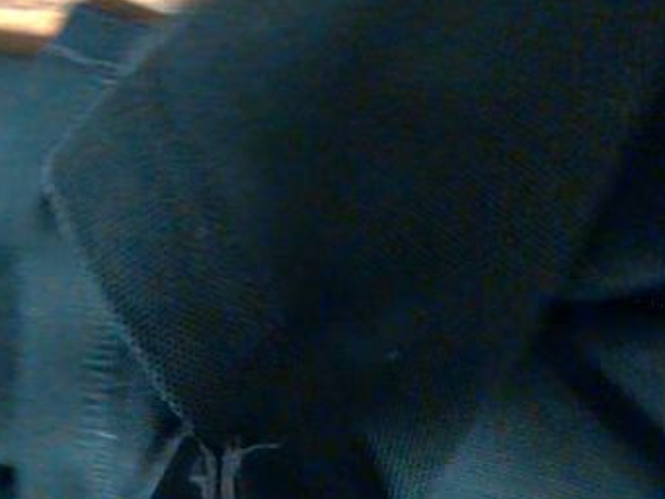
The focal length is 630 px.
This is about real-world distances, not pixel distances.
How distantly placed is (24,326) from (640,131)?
13.2 cm

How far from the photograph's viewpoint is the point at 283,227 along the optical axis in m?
0.117

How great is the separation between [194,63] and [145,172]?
2.4cm

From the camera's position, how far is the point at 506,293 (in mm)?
123

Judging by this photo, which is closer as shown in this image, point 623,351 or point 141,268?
point 141,268

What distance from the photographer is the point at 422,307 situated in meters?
0.122

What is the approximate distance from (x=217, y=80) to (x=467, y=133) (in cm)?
4.7

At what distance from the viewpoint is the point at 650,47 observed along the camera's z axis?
118mm

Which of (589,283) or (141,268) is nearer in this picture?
(141,268)

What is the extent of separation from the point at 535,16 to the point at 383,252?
49 mm

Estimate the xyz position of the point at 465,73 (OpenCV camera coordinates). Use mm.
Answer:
(23, -32, 119)

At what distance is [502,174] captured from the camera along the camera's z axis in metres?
0.120

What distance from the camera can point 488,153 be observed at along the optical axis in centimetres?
11.9

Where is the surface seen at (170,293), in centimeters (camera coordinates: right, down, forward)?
(-2.9, 0.8, 10.9)

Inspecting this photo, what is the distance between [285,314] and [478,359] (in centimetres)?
3.8

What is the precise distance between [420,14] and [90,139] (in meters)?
0.066

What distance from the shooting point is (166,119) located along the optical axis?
116 mm

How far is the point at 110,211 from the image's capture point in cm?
11.1

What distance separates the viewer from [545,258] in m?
0.123

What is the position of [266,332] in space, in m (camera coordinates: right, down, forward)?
(-0.012, 0.015, 0.112)
